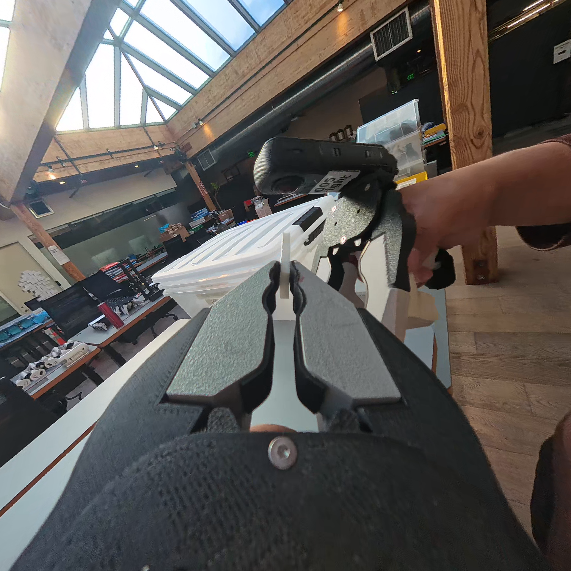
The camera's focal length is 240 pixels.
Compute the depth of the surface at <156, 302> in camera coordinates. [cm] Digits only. 189.7
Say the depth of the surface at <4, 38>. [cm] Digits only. 309.5
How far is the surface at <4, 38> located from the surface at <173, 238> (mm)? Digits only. 3109
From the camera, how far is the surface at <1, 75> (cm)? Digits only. 306.5
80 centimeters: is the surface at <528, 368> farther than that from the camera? yes
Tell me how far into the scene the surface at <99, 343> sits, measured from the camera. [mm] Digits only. 1607
